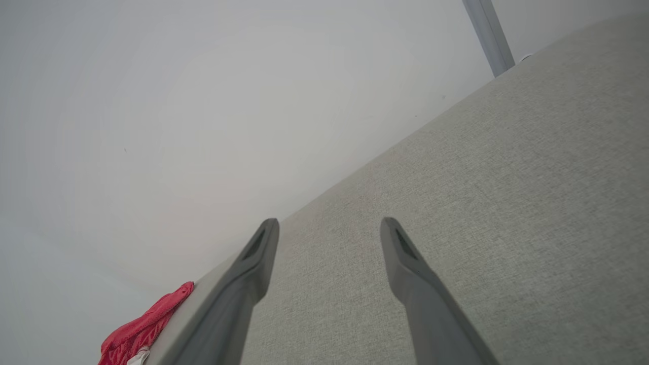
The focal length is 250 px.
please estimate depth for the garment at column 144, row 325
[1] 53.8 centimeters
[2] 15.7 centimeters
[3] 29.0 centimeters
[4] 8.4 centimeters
[1]
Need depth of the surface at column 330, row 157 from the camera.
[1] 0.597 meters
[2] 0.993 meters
[1]
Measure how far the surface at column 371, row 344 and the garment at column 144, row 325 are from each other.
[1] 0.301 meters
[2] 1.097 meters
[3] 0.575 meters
[3]
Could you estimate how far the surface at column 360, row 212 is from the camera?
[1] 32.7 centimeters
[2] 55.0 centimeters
[1]
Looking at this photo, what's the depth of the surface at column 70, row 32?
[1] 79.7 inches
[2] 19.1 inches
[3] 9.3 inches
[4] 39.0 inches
[2]
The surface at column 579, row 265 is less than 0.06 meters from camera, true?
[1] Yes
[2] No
[2]
